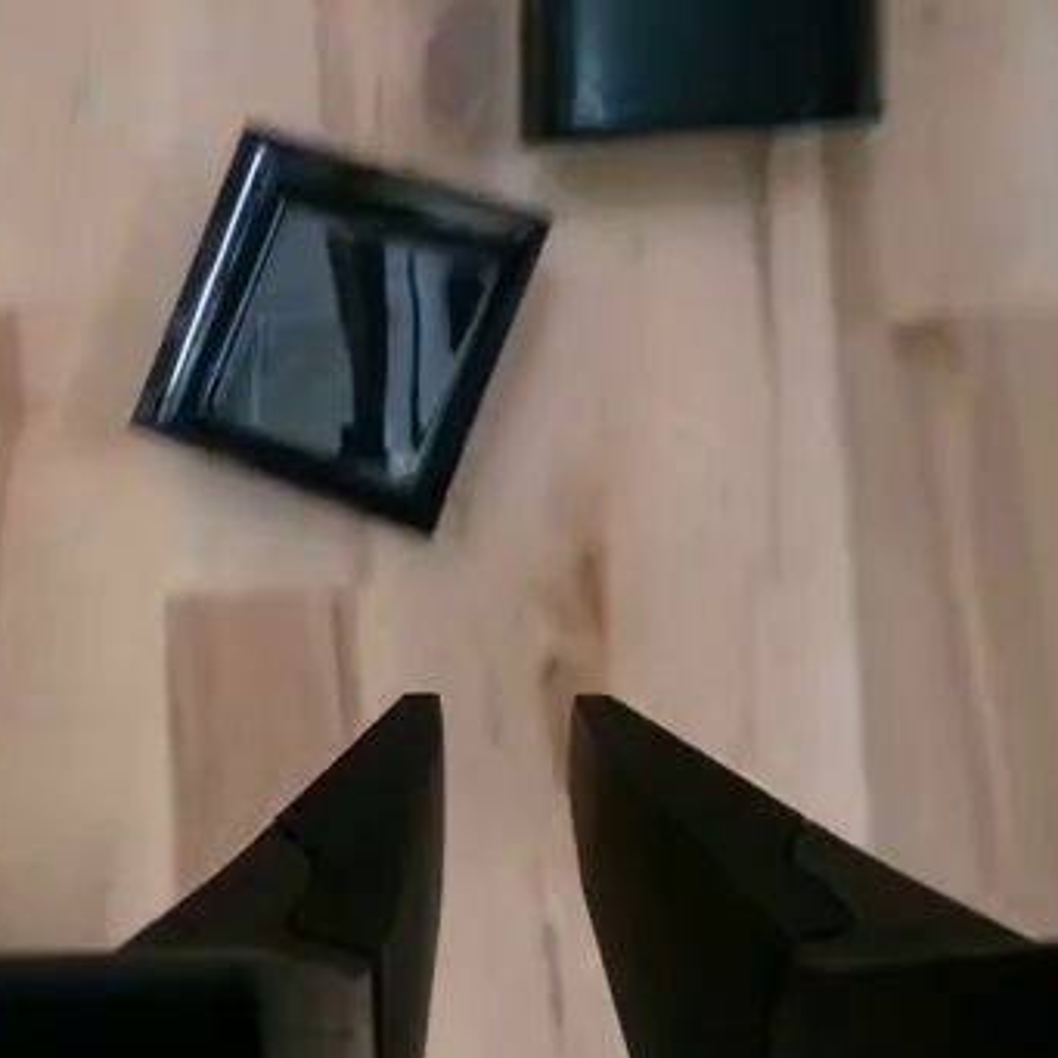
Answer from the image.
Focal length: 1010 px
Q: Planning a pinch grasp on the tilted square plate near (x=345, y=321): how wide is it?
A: 0.062 meters
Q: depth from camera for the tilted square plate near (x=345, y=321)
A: 0.192 meters
